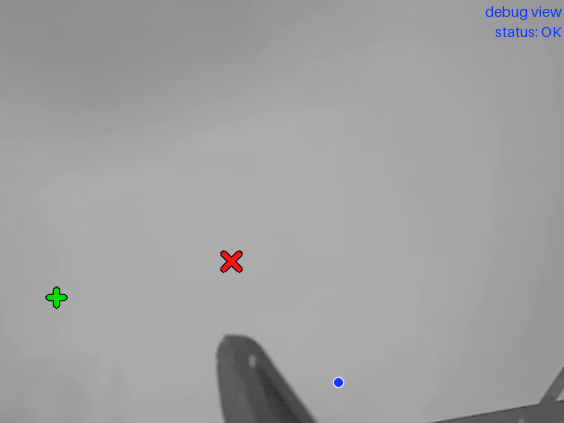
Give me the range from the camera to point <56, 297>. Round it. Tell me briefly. 28 centimeters.
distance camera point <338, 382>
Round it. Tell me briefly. Roughly 41 centimeters.
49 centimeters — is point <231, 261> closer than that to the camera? yes
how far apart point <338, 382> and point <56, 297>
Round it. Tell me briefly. 20 centimeters or so.
